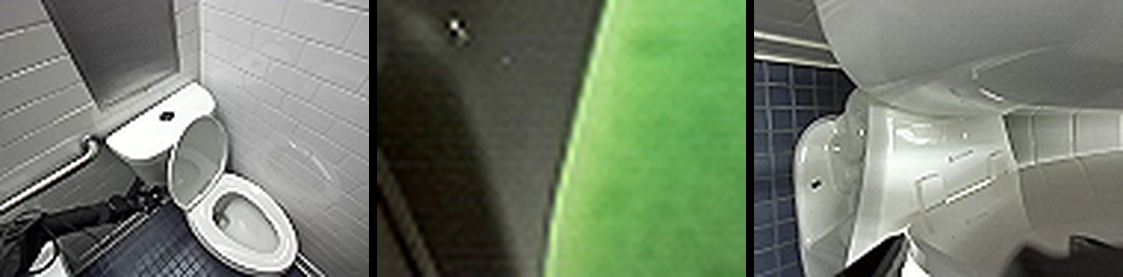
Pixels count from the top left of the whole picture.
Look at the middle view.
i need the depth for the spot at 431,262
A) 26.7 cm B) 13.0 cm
A

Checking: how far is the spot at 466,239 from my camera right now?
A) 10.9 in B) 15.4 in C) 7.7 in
A

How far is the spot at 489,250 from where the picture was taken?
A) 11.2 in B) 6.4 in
A

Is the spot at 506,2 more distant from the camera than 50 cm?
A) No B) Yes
A

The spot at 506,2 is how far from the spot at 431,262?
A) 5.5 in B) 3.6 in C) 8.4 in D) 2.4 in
A

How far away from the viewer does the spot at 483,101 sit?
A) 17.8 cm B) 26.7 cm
B

